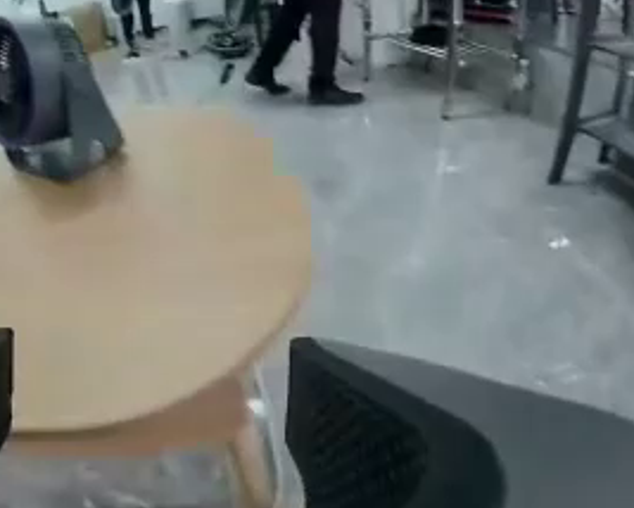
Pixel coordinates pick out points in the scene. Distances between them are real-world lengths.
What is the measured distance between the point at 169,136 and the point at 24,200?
7.40 inches

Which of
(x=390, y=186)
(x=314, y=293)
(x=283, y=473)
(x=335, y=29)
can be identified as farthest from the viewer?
(x=335, y=29)

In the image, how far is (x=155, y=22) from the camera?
13.047 ft

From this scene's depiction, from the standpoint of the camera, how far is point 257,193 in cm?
30.2

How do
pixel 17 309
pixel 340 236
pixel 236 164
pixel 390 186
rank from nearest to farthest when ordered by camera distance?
pixel 17 309 < pixel 236 164 < pixel 340 236 < pixel 390 186

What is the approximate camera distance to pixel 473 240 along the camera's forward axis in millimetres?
993

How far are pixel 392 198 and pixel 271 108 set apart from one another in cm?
86.1

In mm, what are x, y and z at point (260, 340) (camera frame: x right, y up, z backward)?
(-29, -48, -202)

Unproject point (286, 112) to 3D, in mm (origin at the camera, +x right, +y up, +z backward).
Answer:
(-112, 644, -1614)

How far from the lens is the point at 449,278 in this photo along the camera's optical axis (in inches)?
35.40

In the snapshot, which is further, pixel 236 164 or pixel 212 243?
pixel 236 164

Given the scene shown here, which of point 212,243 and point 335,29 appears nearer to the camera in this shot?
point 212,243

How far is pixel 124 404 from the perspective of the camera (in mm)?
160

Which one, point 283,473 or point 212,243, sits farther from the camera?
point 283,473

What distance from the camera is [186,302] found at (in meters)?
0.211

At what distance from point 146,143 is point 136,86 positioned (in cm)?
219.5

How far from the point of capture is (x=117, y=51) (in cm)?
322.8

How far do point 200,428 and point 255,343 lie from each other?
3.13 inches

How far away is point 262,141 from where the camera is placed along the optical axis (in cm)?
37.8

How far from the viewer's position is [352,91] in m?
1.821

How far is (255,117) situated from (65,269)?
1.513 m

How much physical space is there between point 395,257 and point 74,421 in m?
0.856

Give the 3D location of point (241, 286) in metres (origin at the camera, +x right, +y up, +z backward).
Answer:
(-0.045, -0.021, -0.226)
